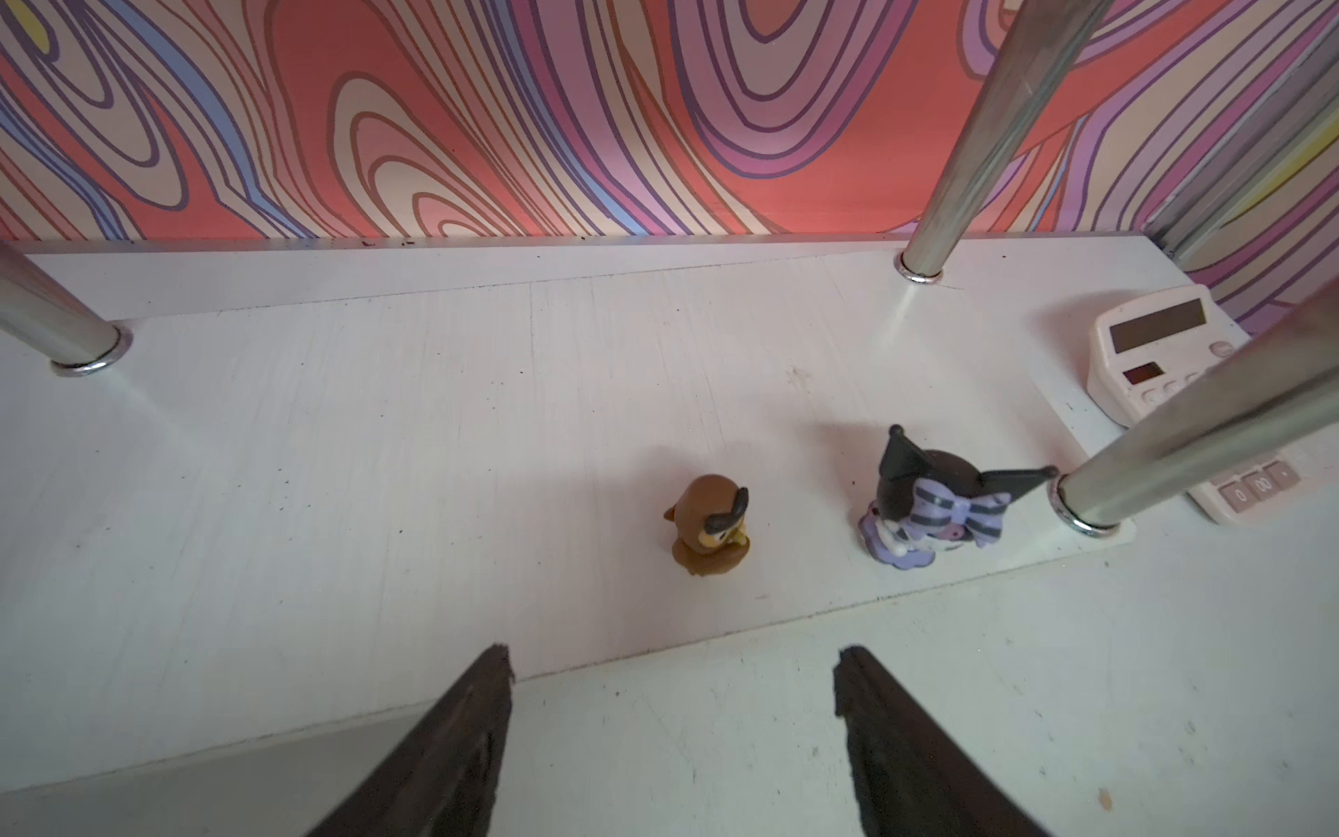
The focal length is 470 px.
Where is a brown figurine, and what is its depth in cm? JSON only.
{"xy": [708, 510], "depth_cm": 16.1}
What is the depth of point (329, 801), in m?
0.195
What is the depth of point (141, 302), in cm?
33.6
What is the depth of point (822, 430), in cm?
23.4
